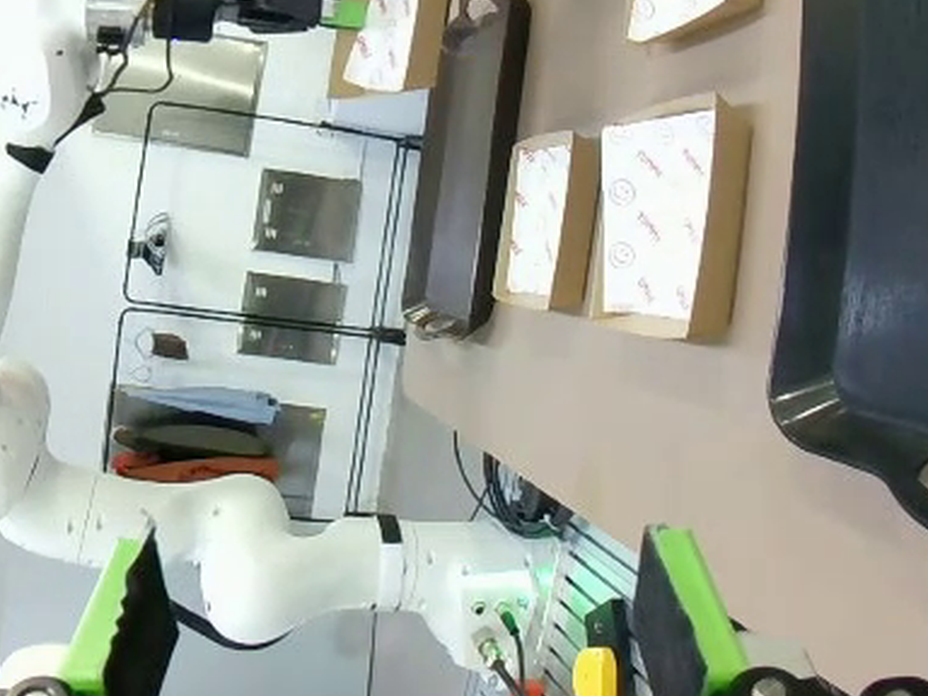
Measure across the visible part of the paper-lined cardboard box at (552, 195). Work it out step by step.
Physical size ≈ 14.6 cm
Opposite edges: (536, 309), (561, 134)
Size in the image = sqrt((561 - 536)^2 + (309 - 134)^2) = 177 px
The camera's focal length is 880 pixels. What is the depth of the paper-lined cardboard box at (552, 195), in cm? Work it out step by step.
Distance from the camera = focal length * physical size / size in the image = 880 * 14.6 / 177 = 72.6 cm
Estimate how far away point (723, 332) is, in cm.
49.1
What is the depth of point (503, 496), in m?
1.062
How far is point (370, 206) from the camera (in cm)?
439.4
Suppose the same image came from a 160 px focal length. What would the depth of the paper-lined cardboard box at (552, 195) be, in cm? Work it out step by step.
Distance from the camera = focal length * physical size / size in the image = 160 * 14.6 / 177 = 13.2 cm
